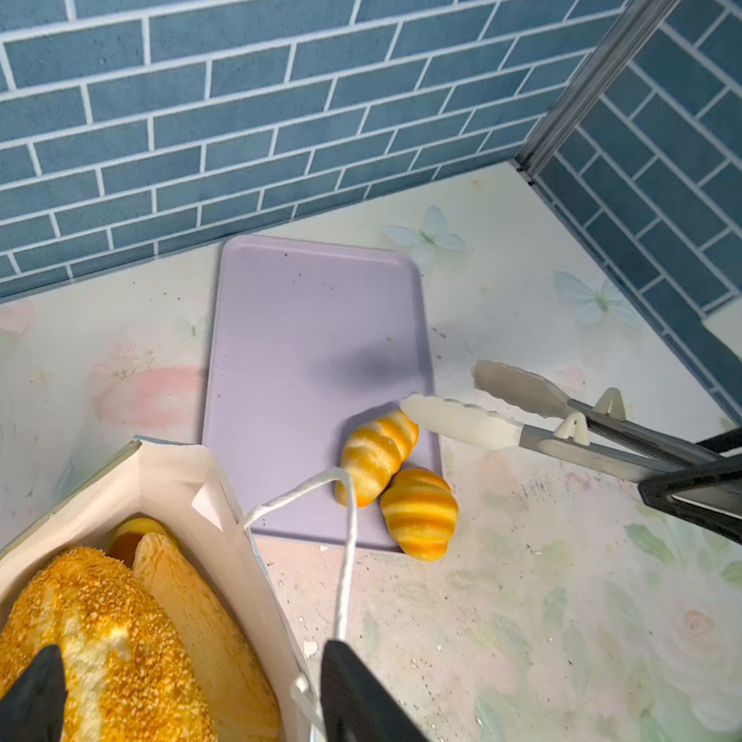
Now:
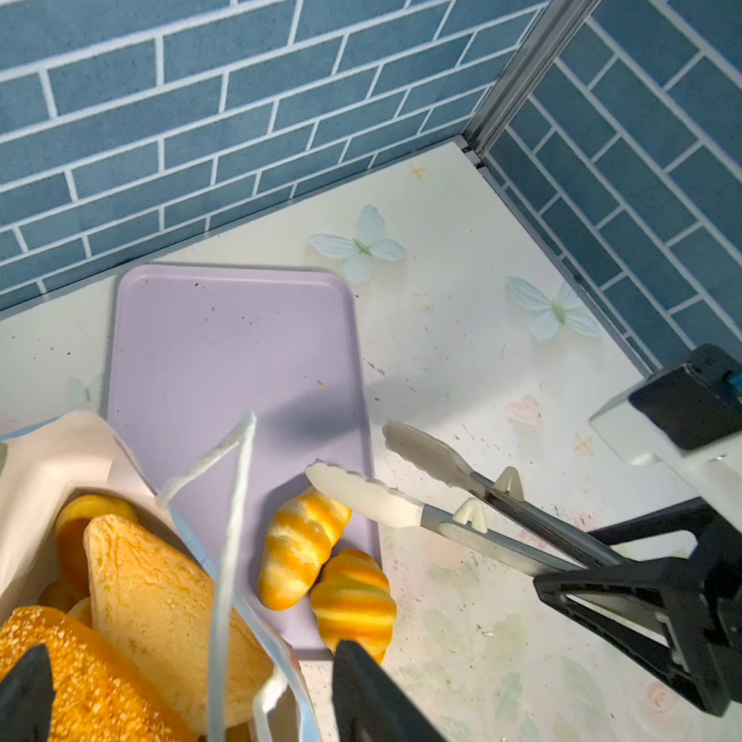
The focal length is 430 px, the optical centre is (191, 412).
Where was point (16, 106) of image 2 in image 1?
[184, 86]
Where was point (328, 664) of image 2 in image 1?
[394, 559]
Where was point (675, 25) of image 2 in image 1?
[705, 66]
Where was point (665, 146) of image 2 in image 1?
[698, 164]
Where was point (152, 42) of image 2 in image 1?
[288, 47]
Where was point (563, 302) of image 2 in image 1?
[606, 294]
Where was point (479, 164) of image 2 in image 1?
[531, 182]
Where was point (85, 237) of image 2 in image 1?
[200, 207]
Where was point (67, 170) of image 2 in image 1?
[204, 145]
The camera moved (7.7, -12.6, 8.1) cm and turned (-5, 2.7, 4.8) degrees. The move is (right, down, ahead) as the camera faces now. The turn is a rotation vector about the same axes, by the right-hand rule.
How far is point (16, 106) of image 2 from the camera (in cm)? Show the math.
In image 1: (184, 86)
Lens distortion: small, but non-square pixels can throw off triangulation
Depth ≈ 32.1 cm
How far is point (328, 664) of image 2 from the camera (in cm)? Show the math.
In image 1: (394, 559)
Lens distortion: small, but non-square pixels can throw off triangulation
Depth ≈ 38.8 cm
